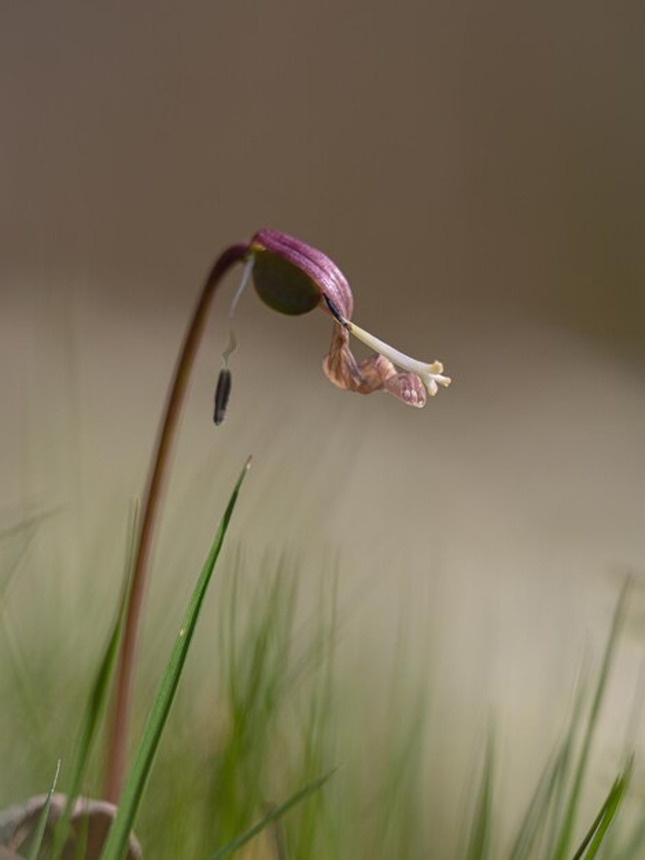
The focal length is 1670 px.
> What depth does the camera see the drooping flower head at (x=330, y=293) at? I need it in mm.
About 188 millimeters.
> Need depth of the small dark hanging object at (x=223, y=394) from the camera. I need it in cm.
It's about 19 centimeters away.
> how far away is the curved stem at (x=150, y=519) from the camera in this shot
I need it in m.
That's 0.19 meters.
